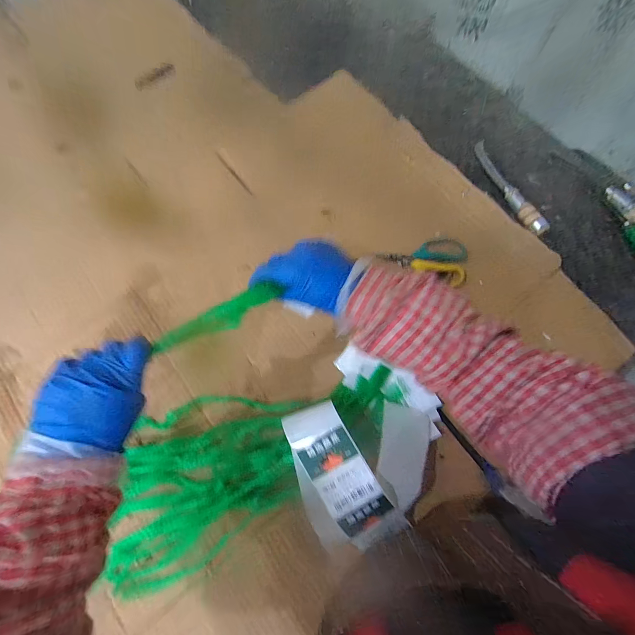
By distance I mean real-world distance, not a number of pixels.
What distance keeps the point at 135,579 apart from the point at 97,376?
0.298 meters

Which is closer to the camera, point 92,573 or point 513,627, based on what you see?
point 513,627

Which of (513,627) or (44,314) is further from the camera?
(44,314)

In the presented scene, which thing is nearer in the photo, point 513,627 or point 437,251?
point 513,627

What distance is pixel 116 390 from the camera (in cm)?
25.2

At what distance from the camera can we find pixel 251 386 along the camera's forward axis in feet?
1.426

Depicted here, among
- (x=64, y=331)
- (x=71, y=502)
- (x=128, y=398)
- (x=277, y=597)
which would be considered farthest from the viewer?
(x=64, y=331)

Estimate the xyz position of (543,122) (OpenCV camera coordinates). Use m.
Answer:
(0.420, -0.362, 0.570)

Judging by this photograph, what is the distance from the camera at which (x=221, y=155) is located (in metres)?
0.538

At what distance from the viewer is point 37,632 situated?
185 millimetres

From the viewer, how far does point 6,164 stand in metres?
0.568

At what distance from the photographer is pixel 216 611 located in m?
0.365

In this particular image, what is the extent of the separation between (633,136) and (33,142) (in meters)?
1.040

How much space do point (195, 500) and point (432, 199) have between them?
577mm

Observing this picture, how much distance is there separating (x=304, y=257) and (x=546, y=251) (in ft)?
1.239

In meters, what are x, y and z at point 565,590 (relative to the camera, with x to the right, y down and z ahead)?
(0.134, 0.148, 0.166)

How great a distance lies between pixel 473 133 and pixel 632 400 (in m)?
0.526

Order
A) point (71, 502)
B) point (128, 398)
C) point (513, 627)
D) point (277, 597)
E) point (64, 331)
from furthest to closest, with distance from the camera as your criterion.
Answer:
1. point (64, 331)
2. point (277, 597)
3. point (128, 398)
4. point (71, 502)
5. point (513, 627)

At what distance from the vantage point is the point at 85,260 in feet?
1.646

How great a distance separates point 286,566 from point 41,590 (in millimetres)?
266

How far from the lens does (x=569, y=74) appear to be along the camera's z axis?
0.507 metres

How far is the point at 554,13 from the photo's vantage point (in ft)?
1.566

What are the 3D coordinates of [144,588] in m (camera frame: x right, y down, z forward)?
(-0.208, 0.327, 0.370)
